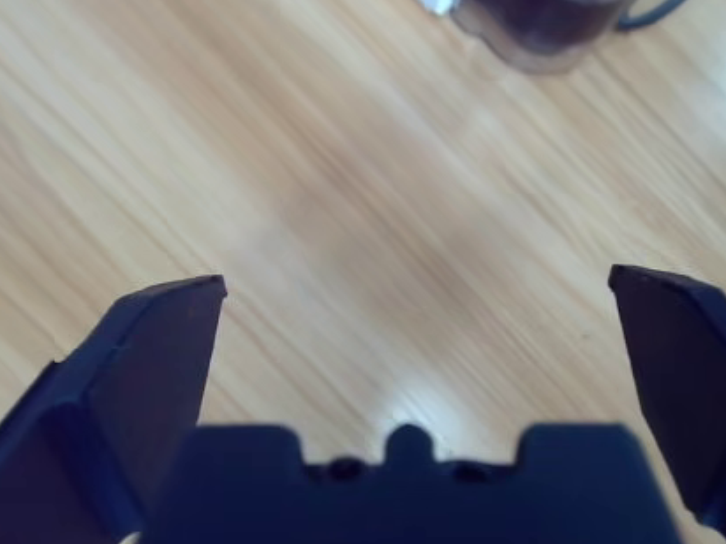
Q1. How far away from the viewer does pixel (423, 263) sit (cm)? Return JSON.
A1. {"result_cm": 26.1}

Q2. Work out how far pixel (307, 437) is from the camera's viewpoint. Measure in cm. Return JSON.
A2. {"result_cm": 24.9}

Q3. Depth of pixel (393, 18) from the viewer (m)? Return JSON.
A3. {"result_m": 0.277}

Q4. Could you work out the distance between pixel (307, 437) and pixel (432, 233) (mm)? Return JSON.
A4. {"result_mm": 117}

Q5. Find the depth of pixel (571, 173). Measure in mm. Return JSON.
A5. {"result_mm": 268}

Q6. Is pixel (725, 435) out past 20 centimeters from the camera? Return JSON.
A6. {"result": false}

